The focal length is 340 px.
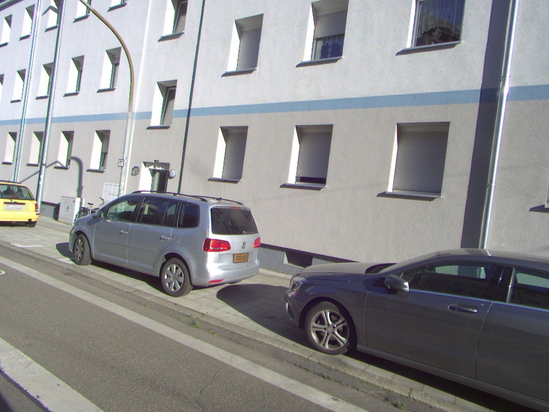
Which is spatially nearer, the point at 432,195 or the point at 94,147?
the point at 432,195

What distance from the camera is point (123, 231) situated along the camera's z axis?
623cm

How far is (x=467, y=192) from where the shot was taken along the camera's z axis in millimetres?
6536

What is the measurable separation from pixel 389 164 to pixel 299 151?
2479 mm

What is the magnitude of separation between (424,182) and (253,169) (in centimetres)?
429

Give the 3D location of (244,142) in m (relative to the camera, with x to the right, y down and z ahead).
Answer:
(-0.87, -1.77, 9.96)

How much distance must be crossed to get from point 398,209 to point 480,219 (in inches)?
58.9

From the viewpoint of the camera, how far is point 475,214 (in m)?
6.44

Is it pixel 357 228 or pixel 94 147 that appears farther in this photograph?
pixel 94 147

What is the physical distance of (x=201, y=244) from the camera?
5419 mm

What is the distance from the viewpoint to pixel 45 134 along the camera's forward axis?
50.5 feet

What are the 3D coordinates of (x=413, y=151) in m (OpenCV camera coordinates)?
(3.08, -1.16, 7.48)

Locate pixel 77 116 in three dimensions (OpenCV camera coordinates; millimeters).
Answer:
(-8166, -3568, 14175)

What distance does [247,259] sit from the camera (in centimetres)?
609

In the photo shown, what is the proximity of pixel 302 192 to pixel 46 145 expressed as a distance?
1264 centimetres

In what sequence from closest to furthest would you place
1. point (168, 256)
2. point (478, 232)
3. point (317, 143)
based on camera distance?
point (168, 256) → point (478, 232) → point (317, 143)

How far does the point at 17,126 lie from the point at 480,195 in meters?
20.0

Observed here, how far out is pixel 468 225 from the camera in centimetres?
647

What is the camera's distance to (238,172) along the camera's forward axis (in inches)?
393

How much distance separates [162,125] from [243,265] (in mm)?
7941

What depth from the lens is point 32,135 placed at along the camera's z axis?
1607 centimetres

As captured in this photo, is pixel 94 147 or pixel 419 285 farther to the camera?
pixel 94 147

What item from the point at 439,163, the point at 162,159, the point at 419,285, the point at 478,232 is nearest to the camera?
the point at 419,285
